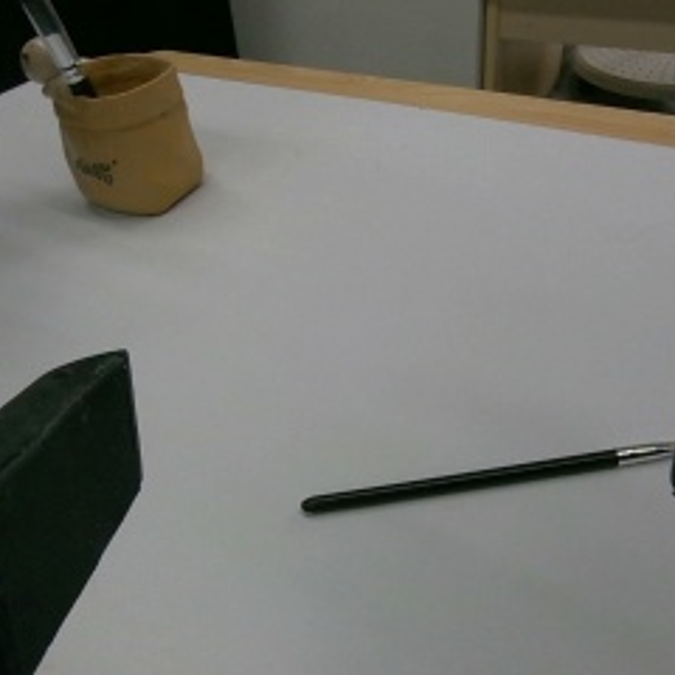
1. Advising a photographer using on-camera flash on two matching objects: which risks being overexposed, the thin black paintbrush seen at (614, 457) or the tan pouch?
the thin black paintbrush
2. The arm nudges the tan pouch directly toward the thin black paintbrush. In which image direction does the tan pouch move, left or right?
right
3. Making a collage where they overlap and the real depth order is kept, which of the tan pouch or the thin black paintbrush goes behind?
the tan pouch
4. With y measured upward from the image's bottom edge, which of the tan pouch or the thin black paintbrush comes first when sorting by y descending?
the tan pouch
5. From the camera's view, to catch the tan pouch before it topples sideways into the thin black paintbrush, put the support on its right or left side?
right
